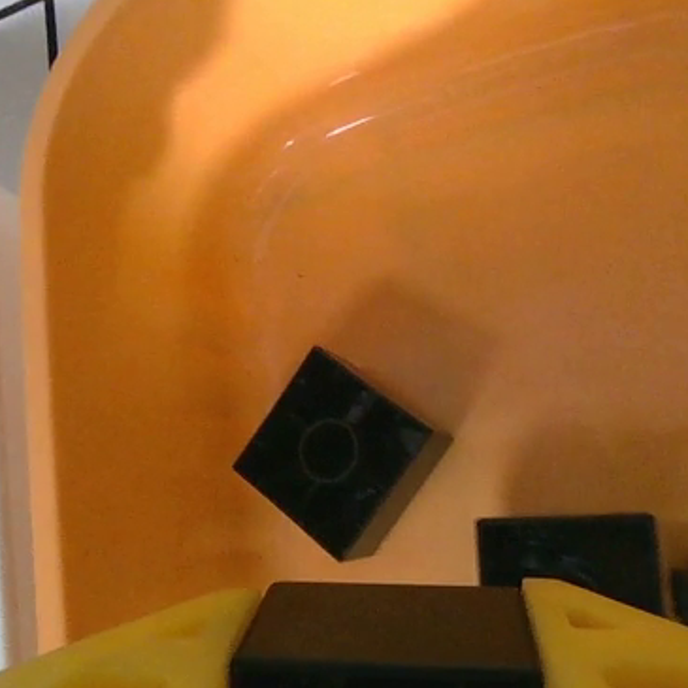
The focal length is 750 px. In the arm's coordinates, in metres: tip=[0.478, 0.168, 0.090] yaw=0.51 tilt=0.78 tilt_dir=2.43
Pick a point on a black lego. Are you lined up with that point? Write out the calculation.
Black lego: at (387, 666)
Going straight down, the gripper lands at: (383, 627)
Error right in the image ~ 0.007 m
Error up in the image ~ -0.002 m
Image right, in the arm's axes = (cos(yaw), sin(yaw)) = (cos(0.51), sin(0.51)) = (0.873, 0.488)
Image up, in the arm's axes = (-sin(yaw), cos(yaw)) = (-0.488, 0.873)
Move = error right * image right + error up * image up = 0.007 * (0.873, 0.488) + (-0.002) * (-0.488, 0.873) = (0.007, 0.002) m
New position = tip + move = (0.478, 0.168) + (0.007, 0.002) = (0.485, 0.170) m
Distance to move = sqrt(0.007**2 + 0.002**2) = 0.007 m
Lined up (within 0.02 m)? 0.007 < 0.02, so yes
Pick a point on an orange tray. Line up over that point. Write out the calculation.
Orange tray: at (142, 176)
Going straight down, the gripper lands at: (383, 627)
Error right in the image ~ -0.061 m
Error up in the image ~ 0.087 m
Image right, in the arm's axes = (cos(yaw), sin(yaw)) = (cos(0.51), sin(0.51)) = (0.873, 0.488)
Image up, in the arm's axes = (-sin(yaw), cos(yaw)) = (-0.488, 0.873)
Move = error right * image right + error up * image up = -0.061 * (0.873, 0.488) + 0.087 * (-0.488, 0.873) = (-0.096, 0.046) m
New position = tip + move = (0.478, 0.168) + (-0.096, 0.046) = (0.382, 0.214) m
Distance to move = sqrt((-0.096)**2 + 0.046**2) = 0.106 m
Lined up already (within 0.02 m)? 0.106 >= 0.02, so no
